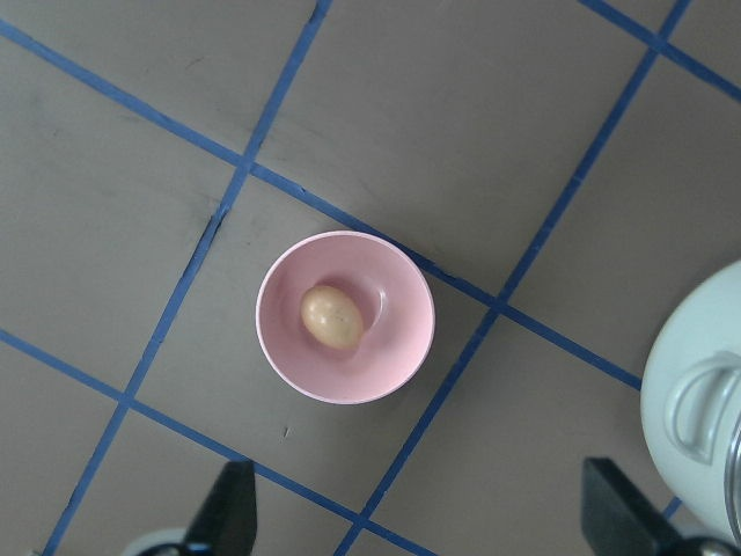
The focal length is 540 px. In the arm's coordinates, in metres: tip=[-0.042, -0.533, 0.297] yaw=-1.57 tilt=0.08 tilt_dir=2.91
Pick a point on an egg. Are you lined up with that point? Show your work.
Egg: at (330, 315)
Spot straight below the gripper: (395, 287)
Offset right in the picture ≈ -0.052 m
Offset up in the picture ≈ -0.020 m
Picture right, in the arm's axes = (cos(yaw), sin(yaw)) = (cos(-1.57), sin(-1.57)) = (0.001, -1.000)
Picture up, in the arm's axes = (-sin(yaw), cos(yaw)) = (1.000, 0.001)
Move = offset right · picture right + offset up · picture up = -0.052 · (0.001, -1.000) + (-0.020) · (1.000, 0.001) = (-0.020, 0.052) m
Target = tip + move = (-0.042, -0.533) + (-0.020, 0.052) = (-0.062, -0.481) m
Distance to move = √((-0.020)² + 0.052²) = 0.056 m
Lined up (within 0.02 m)? 0.056 ≥ 0.02, so no
